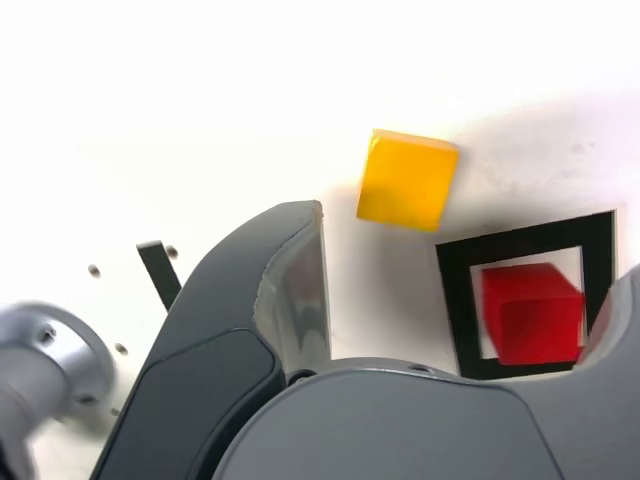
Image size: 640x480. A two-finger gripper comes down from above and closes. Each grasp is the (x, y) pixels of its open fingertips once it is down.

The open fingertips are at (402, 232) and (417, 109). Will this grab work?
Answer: Yes

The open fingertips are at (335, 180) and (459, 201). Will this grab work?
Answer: Yes

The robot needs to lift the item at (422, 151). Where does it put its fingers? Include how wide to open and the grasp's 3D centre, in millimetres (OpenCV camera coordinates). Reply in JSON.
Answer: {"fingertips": [[343, 161], [459, 183]], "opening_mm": 63, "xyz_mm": [45, -37, 211]}

